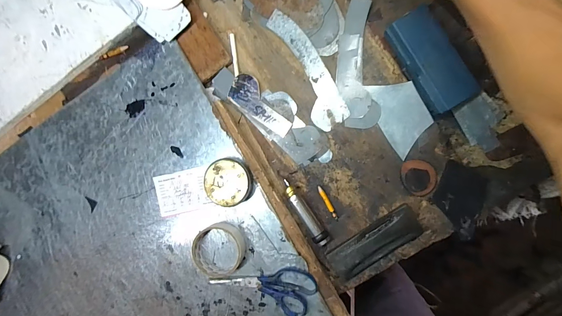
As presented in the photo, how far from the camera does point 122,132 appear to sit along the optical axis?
502 mm

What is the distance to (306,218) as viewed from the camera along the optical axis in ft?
1.476

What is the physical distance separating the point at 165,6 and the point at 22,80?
0.995ft

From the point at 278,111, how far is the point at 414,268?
1.172m

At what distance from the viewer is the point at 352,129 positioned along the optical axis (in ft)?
1.499

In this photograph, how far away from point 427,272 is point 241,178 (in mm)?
1200

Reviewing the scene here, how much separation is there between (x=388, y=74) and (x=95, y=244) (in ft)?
1.959

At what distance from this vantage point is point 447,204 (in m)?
0.440

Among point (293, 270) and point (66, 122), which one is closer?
point (293, 270)

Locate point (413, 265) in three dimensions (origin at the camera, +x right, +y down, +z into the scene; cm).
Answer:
(60.6, 49.2, 128.0)

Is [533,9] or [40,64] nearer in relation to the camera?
[533,9]

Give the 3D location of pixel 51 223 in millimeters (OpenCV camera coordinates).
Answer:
(-437, 126, 532)

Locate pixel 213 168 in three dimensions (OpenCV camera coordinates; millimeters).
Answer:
(-109, 16, 447)

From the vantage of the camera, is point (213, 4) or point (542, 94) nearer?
point (542, 94)

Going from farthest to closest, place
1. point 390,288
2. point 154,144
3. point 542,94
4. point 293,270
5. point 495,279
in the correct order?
point 495,279
point 390,288
point 154,144
point 293,270
point 542,94

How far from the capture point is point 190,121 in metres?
0.478

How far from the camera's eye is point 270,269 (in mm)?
458

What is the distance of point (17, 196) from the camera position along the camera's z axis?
54.2 centimetres

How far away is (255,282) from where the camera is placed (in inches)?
18.03

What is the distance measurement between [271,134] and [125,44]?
0.987 ft

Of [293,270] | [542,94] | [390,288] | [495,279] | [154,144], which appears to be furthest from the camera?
[495,279]

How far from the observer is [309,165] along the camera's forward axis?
0.471m

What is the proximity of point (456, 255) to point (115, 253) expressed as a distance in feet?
4.393
